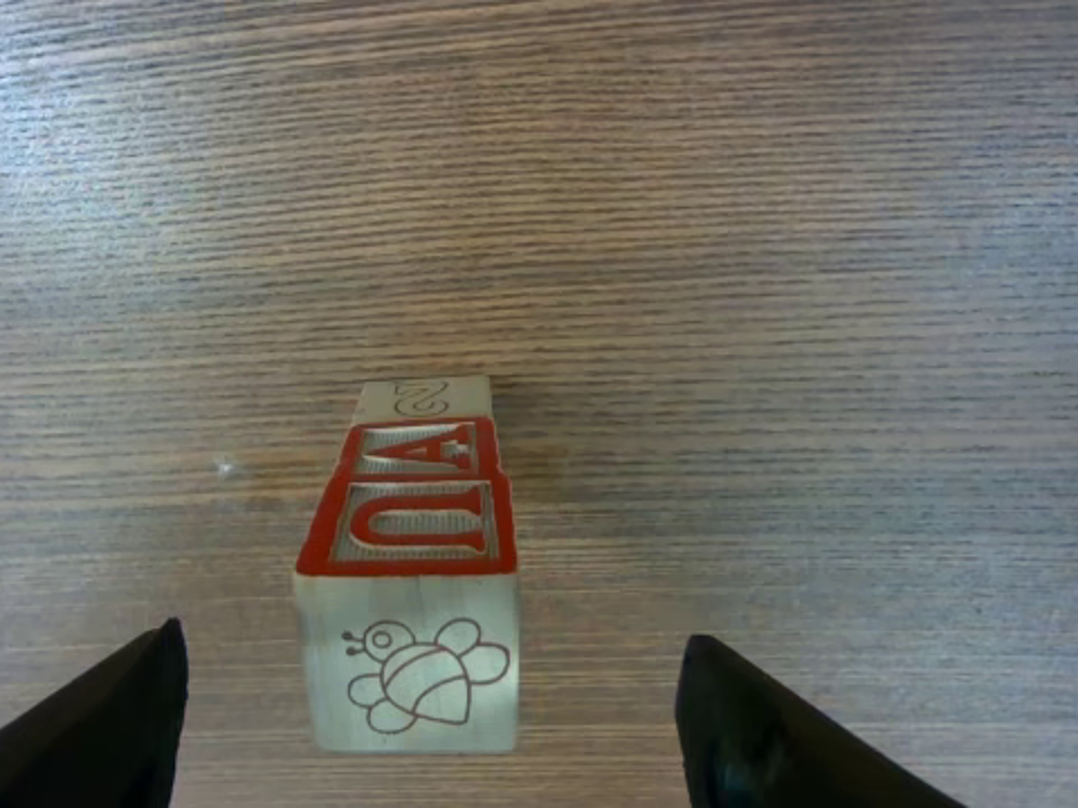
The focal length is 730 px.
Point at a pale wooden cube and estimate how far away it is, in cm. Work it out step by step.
Location: (407, 591)
Edge pixels: (296, 572), (514, 563)
Span in pixels = sqrt((514 - 296)**2 + (572 - 563)**2) = 218 px
Physical span ~ 2.9 cm
Distance = focal length * physical span / span in pixels = 730 * 2.9 / 218 = 9.7 cm
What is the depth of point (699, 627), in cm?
20.3
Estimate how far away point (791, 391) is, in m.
0.179
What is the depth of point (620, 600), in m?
0.201
